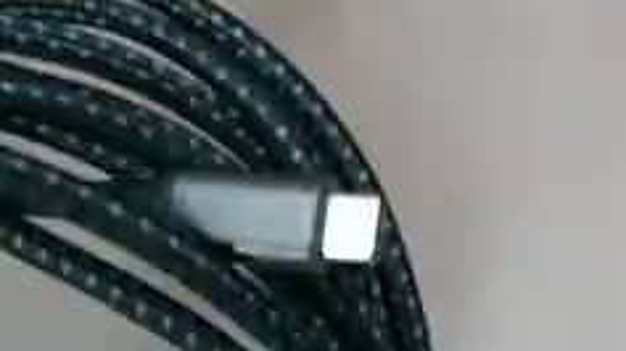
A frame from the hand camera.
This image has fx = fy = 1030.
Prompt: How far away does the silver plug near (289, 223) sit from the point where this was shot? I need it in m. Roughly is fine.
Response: 0.13 m

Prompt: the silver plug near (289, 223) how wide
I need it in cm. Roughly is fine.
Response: 1 cm

